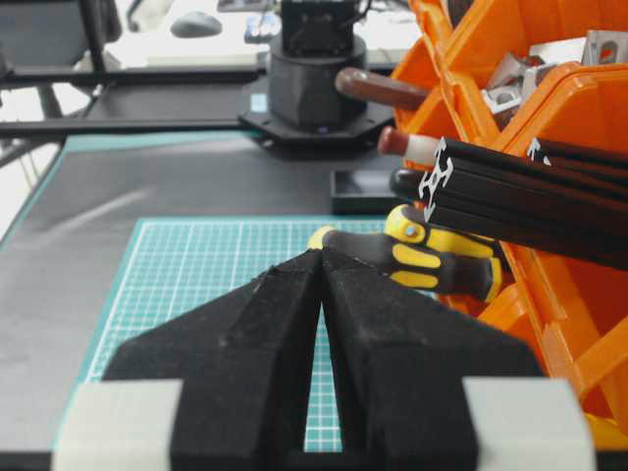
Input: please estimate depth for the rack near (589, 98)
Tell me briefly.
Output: The distance between the lens and the rack near (589, 98) is 8in.
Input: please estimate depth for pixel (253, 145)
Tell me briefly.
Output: The distance between the lens and pixel (253, 145) is 26in.
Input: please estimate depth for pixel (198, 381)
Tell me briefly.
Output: The distance between the lens and pixel (198, 381) is 3in.
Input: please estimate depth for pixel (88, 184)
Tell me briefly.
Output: The distance between the lens and pixel (88, 184) is 24in.
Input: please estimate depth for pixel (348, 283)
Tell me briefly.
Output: The distance between the lens and pixel (348, 283) is 5in.
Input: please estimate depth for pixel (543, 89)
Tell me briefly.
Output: The distance between the lens and pixel (543, 89) is 9in.
